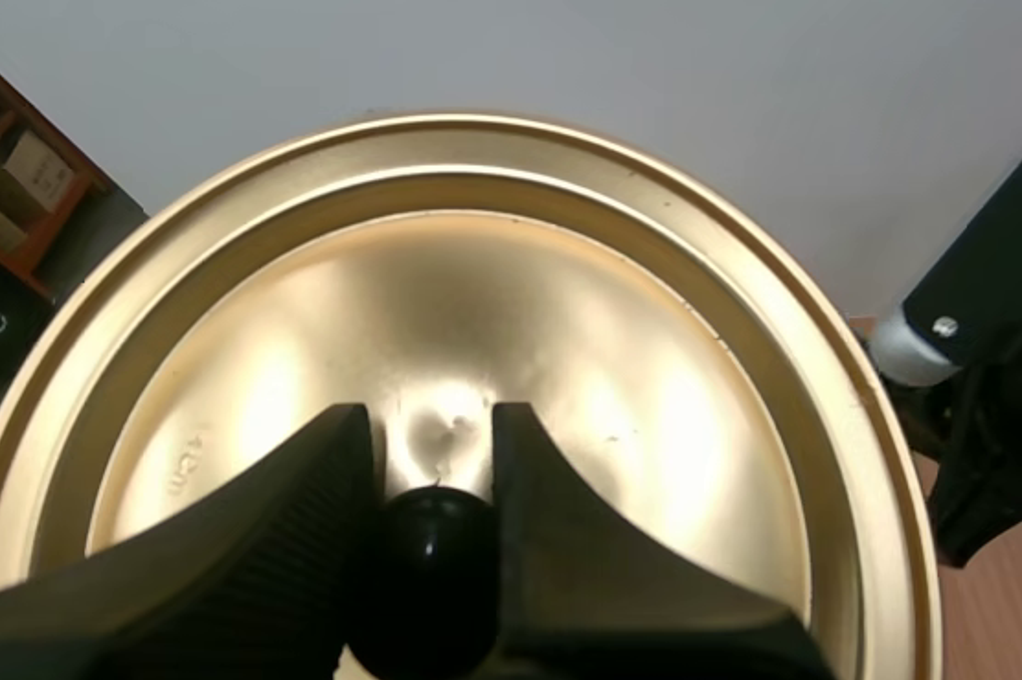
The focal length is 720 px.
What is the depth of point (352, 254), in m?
0.153
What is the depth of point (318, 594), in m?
0.098
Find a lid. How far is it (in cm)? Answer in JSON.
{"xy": [429, 271], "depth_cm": 15.2}
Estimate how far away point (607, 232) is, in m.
0.147
